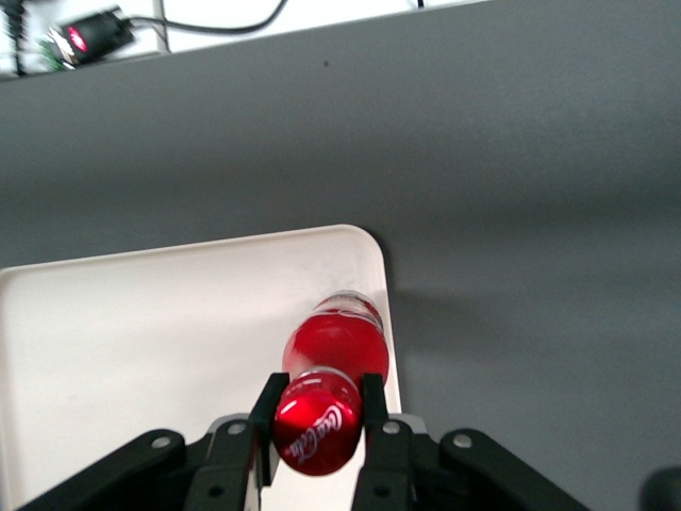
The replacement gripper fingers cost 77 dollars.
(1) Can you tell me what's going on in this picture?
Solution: A black two-fingered gripper is closed around a shiny red object with white lettering, above a pale tray with rounded corners on a grey surface.
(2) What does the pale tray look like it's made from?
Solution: It looks like it's made of plastic.
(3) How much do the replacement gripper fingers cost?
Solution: They cost 77 dollars.
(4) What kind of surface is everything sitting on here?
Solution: It's a plain, dark grey surface.
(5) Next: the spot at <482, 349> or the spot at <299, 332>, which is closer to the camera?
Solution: spot at <299, 332>
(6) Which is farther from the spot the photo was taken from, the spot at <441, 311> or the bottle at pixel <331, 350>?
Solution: spot at <441, 311>
